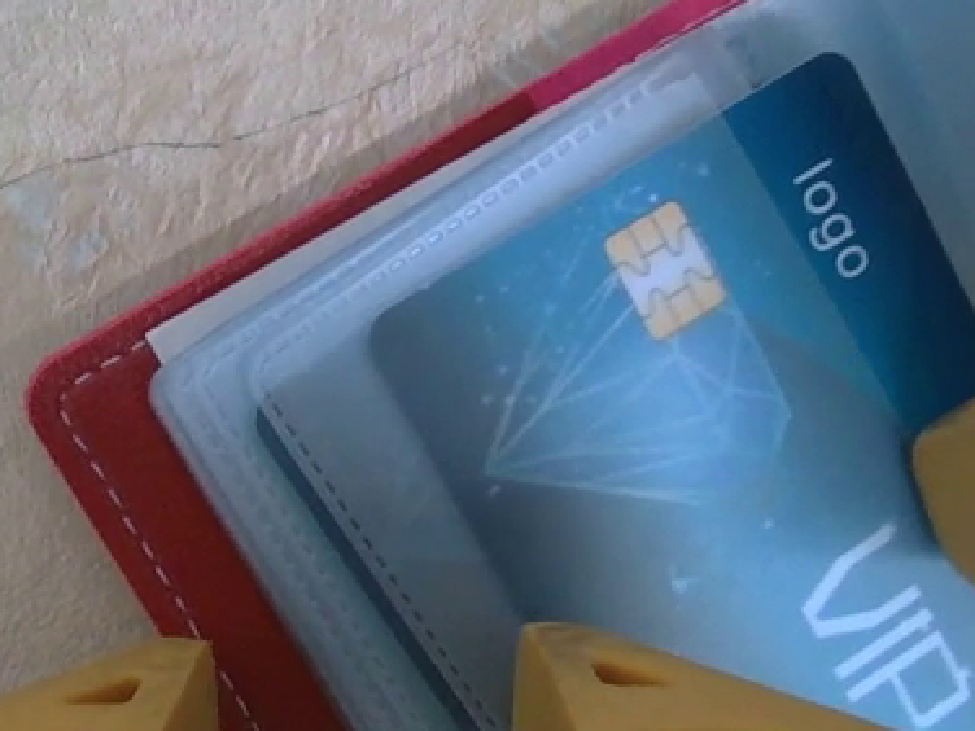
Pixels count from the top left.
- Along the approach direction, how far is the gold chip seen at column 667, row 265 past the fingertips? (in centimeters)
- Approx. 1.8 cm
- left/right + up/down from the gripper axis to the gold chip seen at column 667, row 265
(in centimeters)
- 2.9 cm right, 3.3 cm up
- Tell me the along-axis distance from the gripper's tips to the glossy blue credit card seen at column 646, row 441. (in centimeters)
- Approx. 1.1 cm
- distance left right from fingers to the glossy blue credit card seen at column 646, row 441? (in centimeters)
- 2.7 cm right
